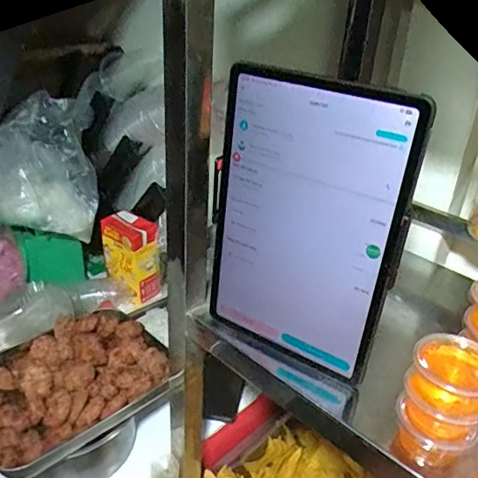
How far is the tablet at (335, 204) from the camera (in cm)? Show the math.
Opposite edges: (341, 80), (289, 356)
Physical size ≈ 23.7 cm
Size in the image = √((341 − 289)² + (356 − 80)²) = 281 px
Focal length ≈ 500 px
Depth = focal length × physical size ÷ size in the image = 500 × 23.7 ÷ 281 = 42.2 cm
